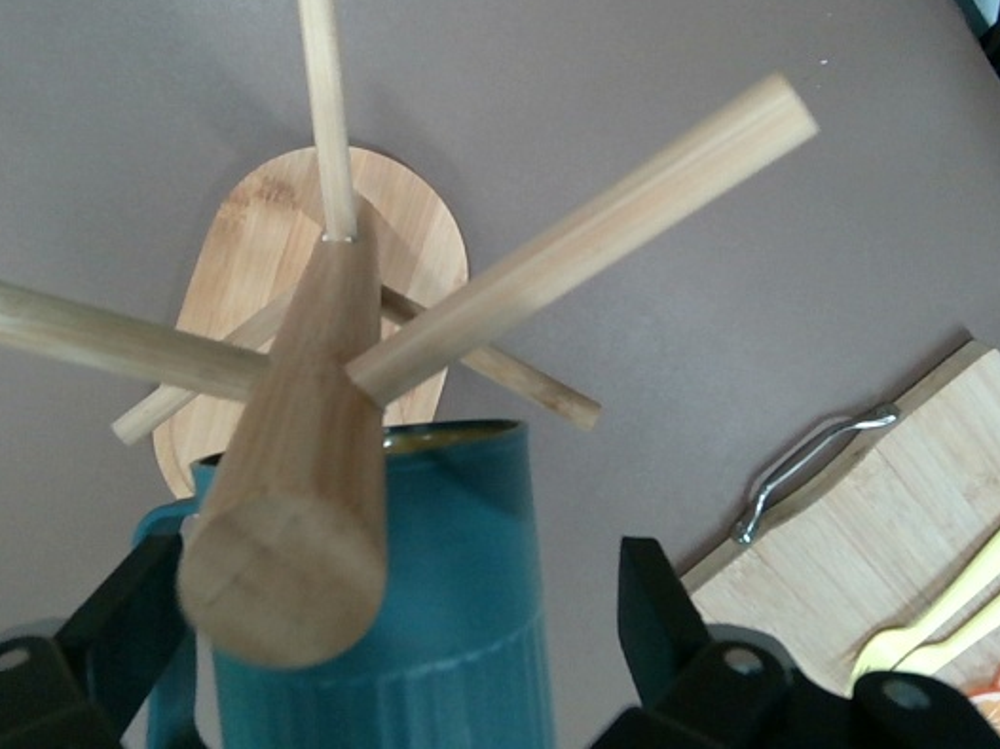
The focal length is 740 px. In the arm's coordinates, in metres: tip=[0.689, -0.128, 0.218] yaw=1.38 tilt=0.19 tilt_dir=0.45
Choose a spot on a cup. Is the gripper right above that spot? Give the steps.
Cup: pixel (448, 668)
Going straight down, the gripper lands at: (401, 579)
Error right in the picture ~ 0.006 m
Error up in the picture ~ 0.003 m
Picture right, in the arm's axes = (cos(yaw), sin(yaw)) = (cos(1.38), sin(1.38)) = (0.190, 0.982)
Picture up, in the arm's axes = (-sin(yaw), cos(yaw)) = (-0.982, 0.190)
Move = error right * picture right + error up * picture up = 0.006 * (0.190, 0.982) + 0.003 * (-0.982, 0.190) = (-0.002, 0.006) m
Goal = tip + move = (0.689, -0.128) + (-0.002, 0.006) = (0.687, -0.122) m
Length of the move = sqrt((-0.002)**2 + 0.006**2) = 0.006 m
Lined up (within 0.02 m)? 0.006 < 0.02, so yes
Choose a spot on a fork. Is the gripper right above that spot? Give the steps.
Fork: pixel (987, 560)
Going straight down, the gripper lands at: (401, 579)
Error right in the picture ~ 0.351 m
Error up in the picture ~ -0.156 m (measured in the arm's xy plane; from this camera angle, the point appears above the landing spot)
Picture right, in the arm's axes = (cos(yaw), sin(yaw)) = (cos(1.38), sin(1.38)) = (0.190, 0.982)
Picture up, in the arm's axes = (-sin(yaw), cos(yaw)) = (-0.982, 0.190)
Move = error right * picture right + error up * picture up = 0.351 * (0.190, 0.982) + (-0.156) * (-0.982, 0.190) = (0.220, 0.315) m
Goal = tip + move = (0.689, -0.128) + (0.220, 0.315) = (0.909, 0.187) m
Length of the move = sqrt(0.220**2 + 0.315**2) = 0.384 m
Lined up (within 0.02 m)? 0.384 >= 0.02, so no
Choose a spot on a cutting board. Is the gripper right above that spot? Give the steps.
Cutting board: pixel (862, 548)
Going straight down, the gripper lands at: (401, 579)
Error right in the picture ~ 0.276 m
Error up in the picture ~ -0.147 m (measured in the arm's xy plane; from this camera angle, the point appears above the landing spot)
Picture right, in the arm's axes = (cos(yaw), sin(yaw)) = (cos(1.38), sin(1.38)) = (0.190, 0.982)
Picture up, in the arm's axes = (-sin(yaw), cos(yaw)) = (-0.982, 0.190)
Move = error right * picture right + error up * picture up = 0.276 * (0.190, 0.982) + (-0.147) * (-0.982, 0.190) = (0.197, 0.243) m
Goal = tip + move = (0.689, -0.128) + (0.197, 0.243) = (0.886, 0.115) m
Length of the move = sqrt(0.197**2 + 0.243**2) = 0.313 m
Lined up (within 0.02 m)? 0.313 >= 0.02, so no
